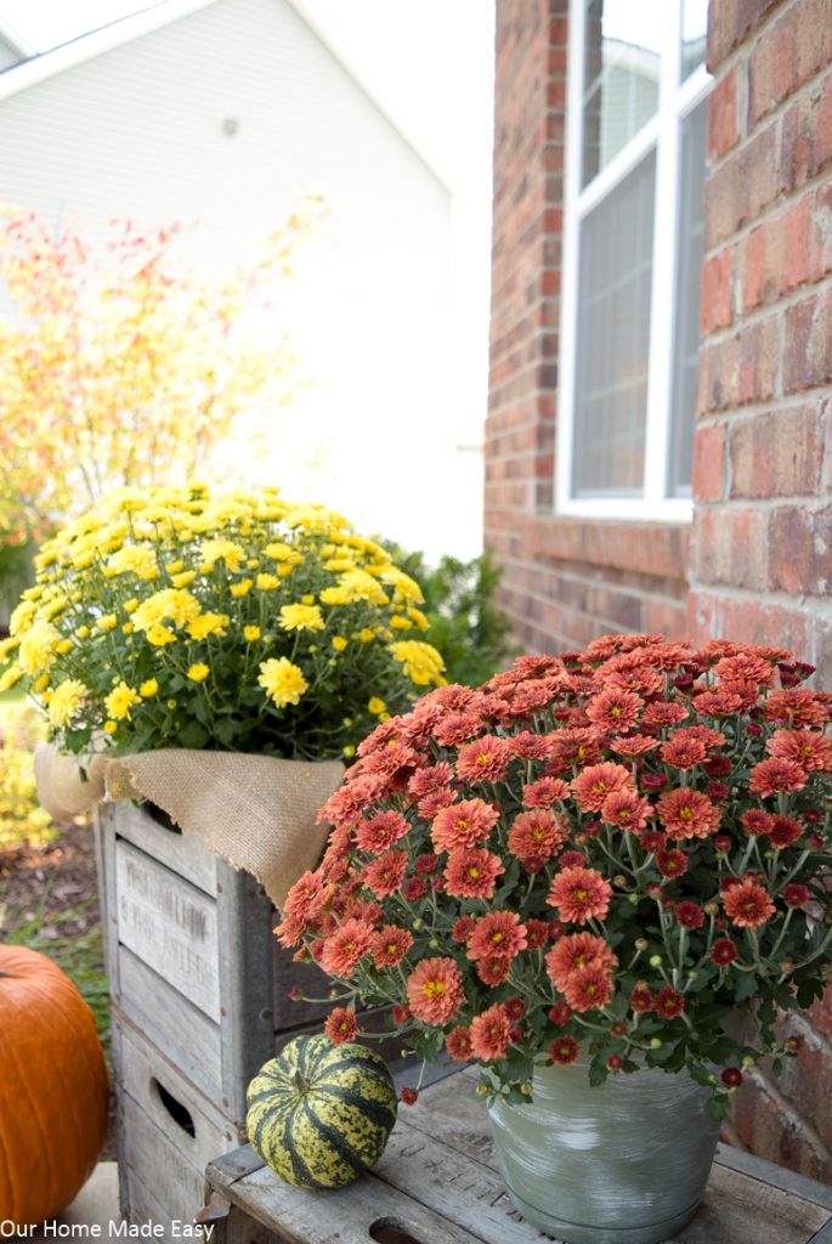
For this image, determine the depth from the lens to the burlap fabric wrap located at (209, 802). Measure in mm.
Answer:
1634 mm
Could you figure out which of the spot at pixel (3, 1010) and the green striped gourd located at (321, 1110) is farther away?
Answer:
the spot at pixel (3, 1010)
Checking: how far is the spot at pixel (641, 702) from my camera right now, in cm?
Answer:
128.4 cm
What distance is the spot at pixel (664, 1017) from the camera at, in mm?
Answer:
1197 mm
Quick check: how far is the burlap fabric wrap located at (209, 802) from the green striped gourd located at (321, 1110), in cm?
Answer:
36.9 cm
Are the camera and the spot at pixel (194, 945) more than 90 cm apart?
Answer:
yes
